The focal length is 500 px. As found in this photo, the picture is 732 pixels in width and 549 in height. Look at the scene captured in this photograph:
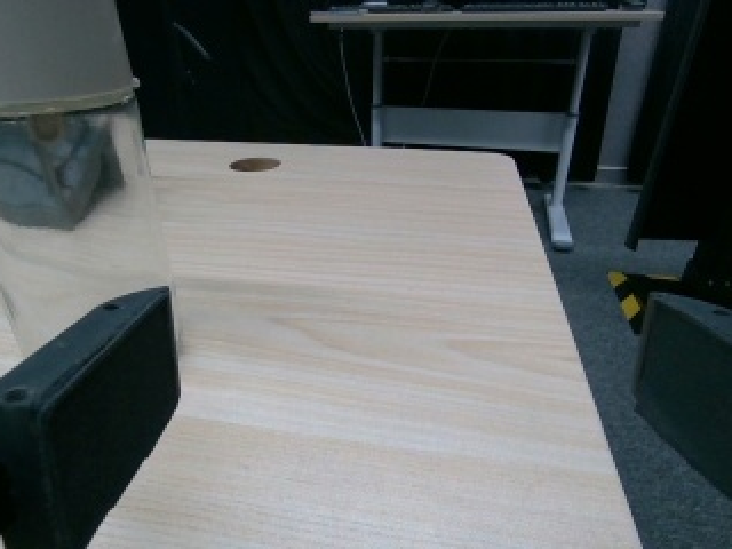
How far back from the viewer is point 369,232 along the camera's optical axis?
1.121ft

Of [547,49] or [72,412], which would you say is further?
[547,49]

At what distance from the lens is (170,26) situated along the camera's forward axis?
184.8 centimetres

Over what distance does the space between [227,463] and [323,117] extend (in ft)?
7.396

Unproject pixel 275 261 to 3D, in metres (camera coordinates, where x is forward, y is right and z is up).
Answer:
(0.300, -0.055, 0.008)

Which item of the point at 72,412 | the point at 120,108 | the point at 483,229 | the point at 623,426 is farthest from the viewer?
the point at 623,426

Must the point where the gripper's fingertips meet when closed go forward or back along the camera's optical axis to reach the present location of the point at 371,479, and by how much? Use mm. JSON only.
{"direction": "forward", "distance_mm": 51}

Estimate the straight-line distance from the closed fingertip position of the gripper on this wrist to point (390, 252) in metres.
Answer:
0.202

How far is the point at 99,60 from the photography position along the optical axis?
0.149 m

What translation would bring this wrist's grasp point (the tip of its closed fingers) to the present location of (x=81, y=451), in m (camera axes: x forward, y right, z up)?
(-0.051, -0.043, -0.016)

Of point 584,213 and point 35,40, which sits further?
point 584,213

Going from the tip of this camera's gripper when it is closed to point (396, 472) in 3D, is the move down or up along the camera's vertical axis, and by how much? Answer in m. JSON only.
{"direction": "down", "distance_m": 0.060}

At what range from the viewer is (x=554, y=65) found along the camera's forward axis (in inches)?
78.21

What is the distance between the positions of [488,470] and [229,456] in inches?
3.47

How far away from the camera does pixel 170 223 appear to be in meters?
0.354

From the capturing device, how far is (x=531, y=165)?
231.2cm

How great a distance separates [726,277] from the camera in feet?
4.110

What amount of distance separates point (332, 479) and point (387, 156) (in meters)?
0.398

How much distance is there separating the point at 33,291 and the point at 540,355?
200 mm

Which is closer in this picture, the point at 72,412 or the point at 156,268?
the point at 72,412

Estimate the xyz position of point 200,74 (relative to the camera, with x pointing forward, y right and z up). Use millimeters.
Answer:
(1960, -660, 797)

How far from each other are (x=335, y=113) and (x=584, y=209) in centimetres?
116.1

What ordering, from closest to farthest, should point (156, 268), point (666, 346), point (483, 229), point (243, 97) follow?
1. point (666, 346)
2. point (156, 268)
3. point (483, 229)
4. point (243, 97)

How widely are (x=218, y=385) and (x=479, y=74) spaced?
2.095 metres

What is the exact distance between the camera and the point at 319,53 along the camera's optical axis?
7.010 ft

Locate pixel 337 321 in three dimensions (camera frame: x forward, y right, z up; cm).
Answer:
(24.4, -1.4, -2.3)

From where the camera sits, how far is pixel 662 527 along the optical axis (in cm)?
82.0
